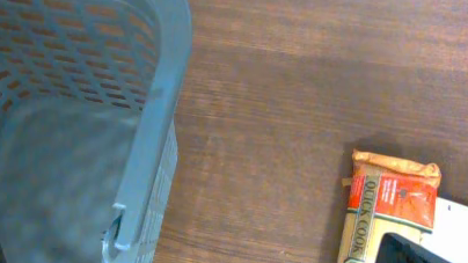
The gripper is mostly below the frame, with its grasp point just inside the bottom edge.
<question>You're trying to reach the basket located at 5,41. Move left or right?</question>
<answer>left</answer>
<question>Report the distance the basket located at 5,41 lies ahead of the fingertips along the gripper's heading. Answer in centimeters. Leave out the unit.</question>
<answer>29.6</answer>
